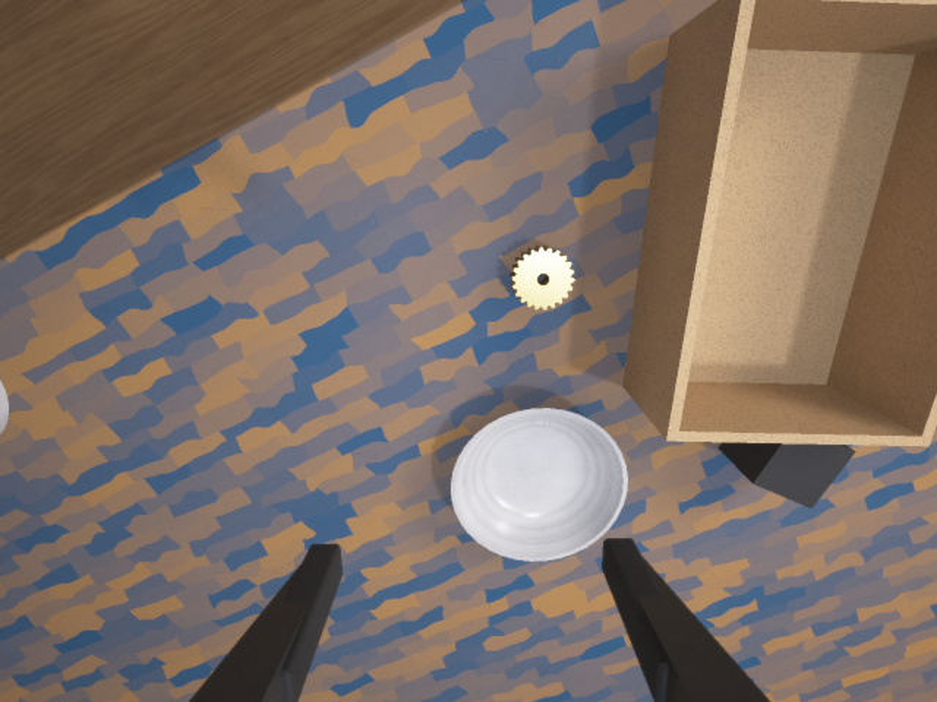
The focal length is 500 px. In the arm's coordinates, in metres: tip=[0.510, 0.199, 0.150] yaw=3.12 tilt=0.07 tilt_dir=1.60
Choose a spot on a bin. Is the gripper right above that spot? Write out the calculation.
Bin: at (792, 228)
Spot straight below the gripper: (465, 296)
Error right in the image ≈ 0.209 m
Error up in the image ≈ 0.041 m
Image right, in the arm's axes = (cos(yaw), sin(yaw)) = (cos(3.12), sin(3.12)) = (-1.000, 0.022)
Image up, in the arm's axes = (-sin(yaw), cos(yaw)) = (-0.022, -1.000)
Move = error right × image right + error up × image up = 0.209 × (-1.000, 0.022) + 0.041 × (-0.022, -1.000) = (-0.210, -0.036) m
New position = tip + move = (0.510, 0.199) + (-0.210, -0.036) = (0.300, 0.163) m
Length of the move = √((-0.210)² + (-0.036)²) = 0.213 m
Lined up (within 0.02 m)? 0.213 ≥ 0.02, so no
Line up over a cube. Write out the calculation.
Cube: at (789, 467)
Spot straight below the gripper: (465, 296)
Error right in the image ≈ 0.207 m
Error up in the image ≈ -0.106 m
Image right, in the arm's axes = (cos(yaw), sin(yaw)) = (cos(3.12), sin(3.12)) = (-1.000, 0.022)
Image up, in the arm's axes = (-sin(yaw), cos(yaw)) = (-0.022, -1.000)
Move = error right × image right + error up × image up = 0.207 × (-1.000, 0.022) + (-0.106) × (-0.022, -1.000) = (-0.205, 0.111) m
New position = tip + move = (0.510, 0.199) + (-0.205, 0.111) = (0.305, 0.310) m
Length of the move = √((-0.205)² + 0.111²) = 0.233 m
Lined up to begin with (within 0.02 m)? 0.233 ≥ 0.02, so no
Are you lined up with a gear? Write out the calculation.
Gear: at (545, 287)
Spot straight below the gripper: (465, 296)
Error right in the image ≈ 0.051 m
Error up in the image ≈ 0.009 m
Image right, in the arm's axes = (cos(yaw), sin(yaw)) = (cos(3.12), sin(3.12)) = (-1.000, 0.022)
Image up, in the arm's axes = (-sin(yaw), cos(yaw)) = (-0.022, -1.000)
Move = error right × image right + error up × image up = 0.051 × (-1.000, 0.022) + 0.009 × (-0.022, -1.000) = (-0.051, -0.008) m
New position = tip + move = (0.510, 0.199) + (-0.051, -0.008) = (0.459, 0.191) m
Length of the move = √((-0.051)² + (-0.008)²) = 0.052 m
Lined up (within 0.02 m)? 0.052 ≥ 0.02, so no
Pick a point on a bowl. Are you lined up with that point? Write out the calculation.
Bowl: at (539, 484)
Spot straight below the gripper: (465, 296)
Error right in the image ≈ 0.053 m
Error up in the image ≈ -0.143 m
Image right, in the arm's axes = (cos(yaw), sin(yaw)) = (cos(3.12), sin(3.12)) = (-1.000, 0.022)
Image up, in the arm's axes = (-sin(yaw), cos(yaw)) = (-0.022, -1.000)
Move = error right × image right + error up × image up = 0.053 × (-1.000, 0.022) + (-0.143) × (-0.022, -1.000) = (-0.050, 0.144) m
New position = tip + move = (0.510, 0.199) + (-0.050, 0.144) = (0.460, 0.343) m
Length of the move = √((-0.050)² + 0.144²) = 0.152 m
Lined up (within 0.02 m)? 0.152 ≥ 0.02, so no
